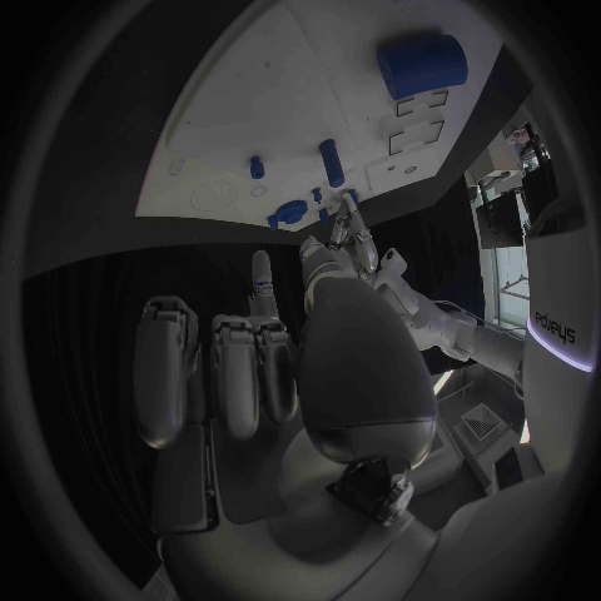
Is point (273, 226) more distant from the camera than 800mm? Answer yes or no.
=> No
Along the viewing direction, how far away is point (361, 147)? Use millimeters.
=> 170
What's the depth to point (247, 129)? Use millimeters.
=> 99
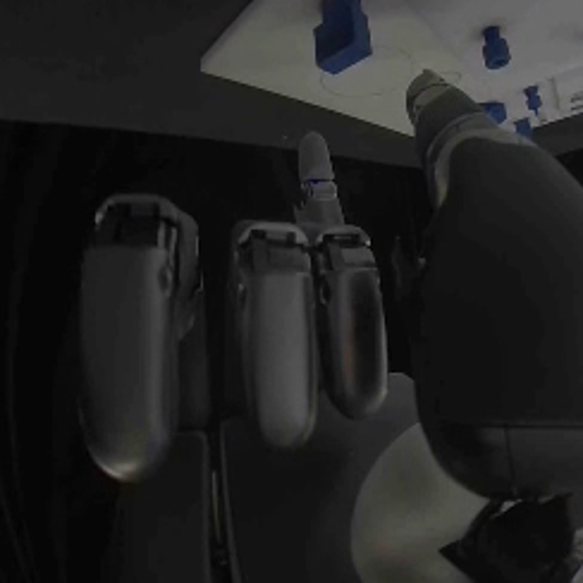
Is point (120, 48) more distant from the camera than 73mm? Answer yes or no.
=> Yes
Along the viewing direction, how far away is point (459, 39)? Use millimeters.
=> 117
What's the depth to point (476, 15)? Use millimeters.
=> 98
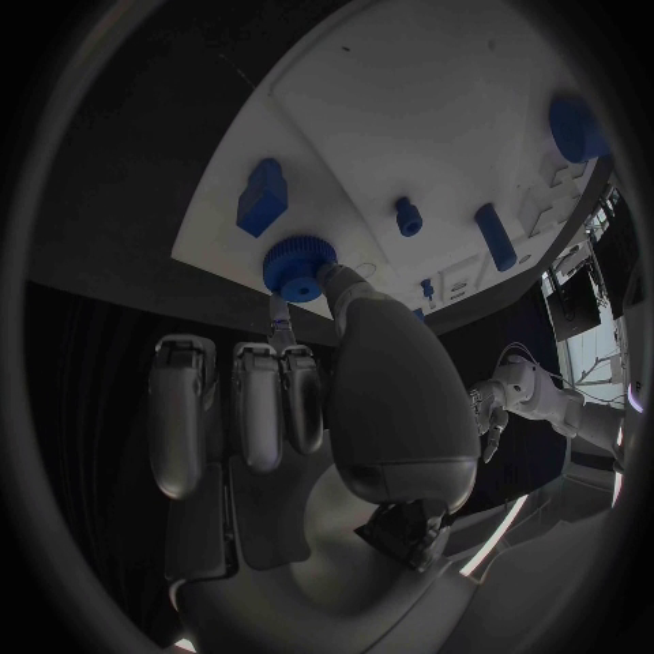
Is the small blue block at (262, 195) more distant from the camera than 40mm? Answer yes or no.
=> Yes
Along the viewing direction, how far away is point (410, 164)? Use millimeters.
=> 68
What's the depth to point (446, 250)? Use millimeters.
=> 136
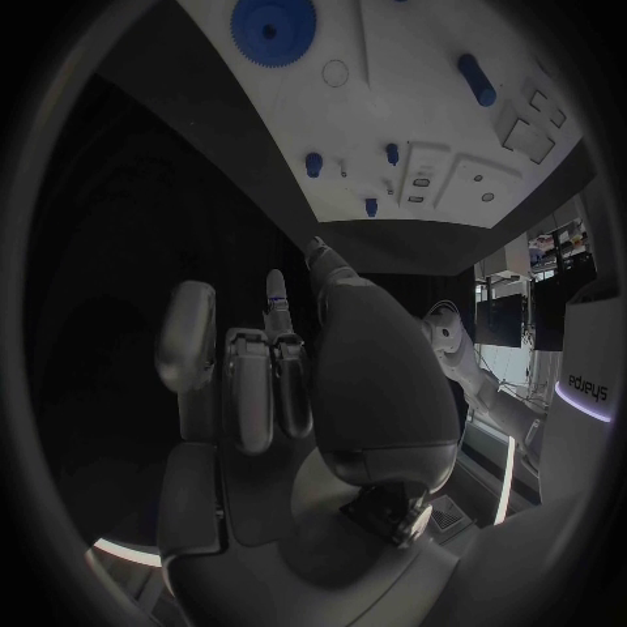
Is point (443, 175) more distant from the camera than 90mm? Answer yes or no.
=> Yes
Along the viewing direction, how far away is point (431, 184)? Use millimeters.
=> 191
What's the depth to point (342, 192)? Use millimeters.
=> 261
